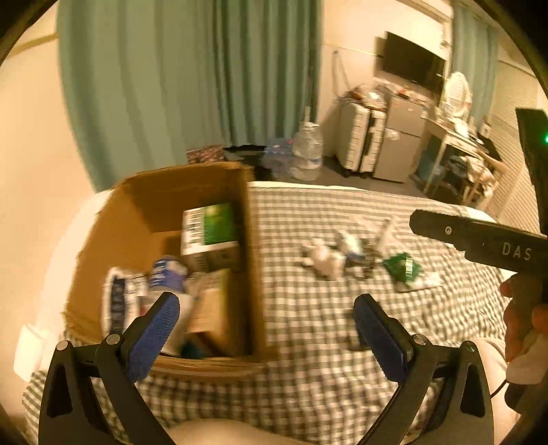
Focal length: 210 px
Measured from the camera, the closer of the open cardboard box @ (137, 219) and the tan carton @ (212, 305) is the tan carton.
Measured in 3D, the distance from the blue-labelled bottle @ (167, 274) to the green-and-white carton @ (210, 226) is 10.1 cm.
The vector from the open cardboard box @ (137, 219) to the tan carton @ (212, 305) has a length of 25.0 cm.
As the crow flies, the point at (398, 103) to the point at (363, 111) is 35.5 cm.
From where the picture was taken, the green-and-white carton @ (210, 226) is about 32.2 cm away.
